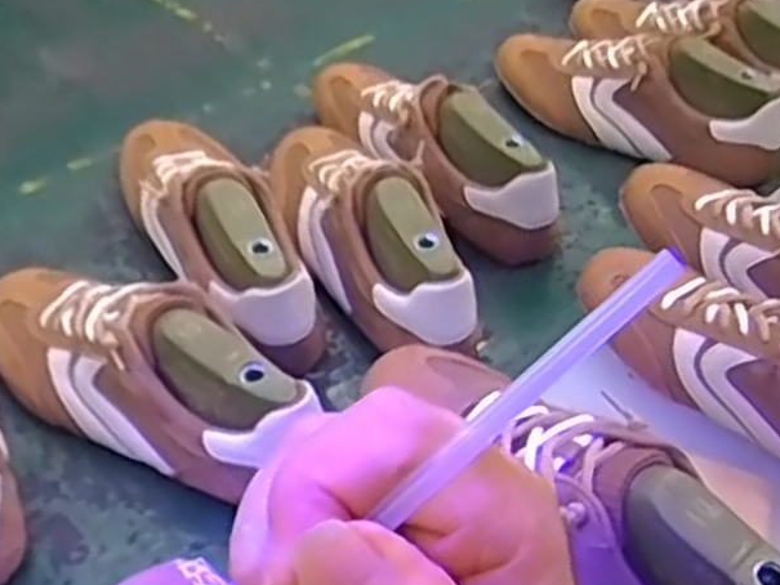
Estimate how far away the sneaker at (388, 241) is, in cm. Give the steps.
Edge pixels: (319, 126), (424, 344)
Real size across the view ≈ 17.2 cm
Size in pixels = √((424 − 319)² + (344 − 126)²) = 242 px
Focal length ≈ 990 px
Distance from the camera = focal length × real size ÷ size in pixels = 990 × 17.2 ÷ 242 = 70.4 cm
